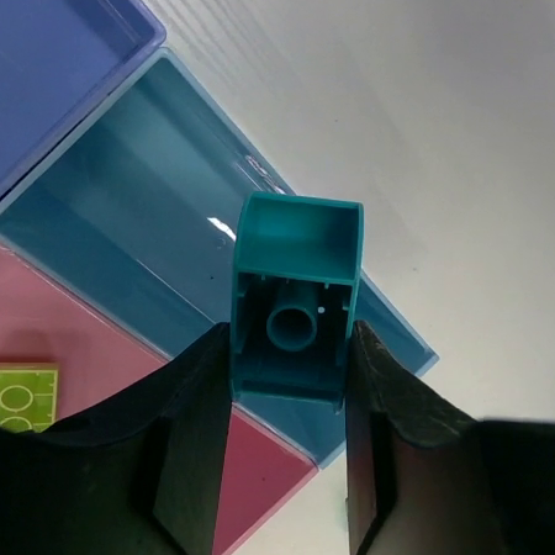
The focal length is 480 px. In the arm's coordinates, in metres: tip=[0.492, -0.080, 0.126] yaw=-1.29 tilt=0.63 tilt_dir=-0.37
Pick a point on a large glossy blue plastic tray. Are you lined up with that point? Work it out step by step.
Large glossy blue plastic tray: pixel (19, 53)
Going straight down, the gripper lands at: (283, 332)
Gap right in the picture ≈ -0.065 m
Gap up in the picture ≈ 0.081 m
Picture right, in the arm's axes = (cos(yaw), sin(yaw)) = (cos(-1.29), sin(-1.29)) = (0.277, -0.961)
Picture up, in the arm's axes = (-sin(yaw), cos(yaw)) = (0.961, 0.277)
Move = gap right × picture right + gap up × picture up = -0.065 × (0.277, -0.961) + 0.081 × (0.961, 0.277) = (0.060, 0.085) m
Target = tip + move = (0.492, -0.080) + (0.060, 0.085) = (0.552, 0.005) m
Distance to move = √(0.060² + 0.085²) = 0.104 m
Lined up (within 0.02 m)? 0.104 ≥ 0.02, so no
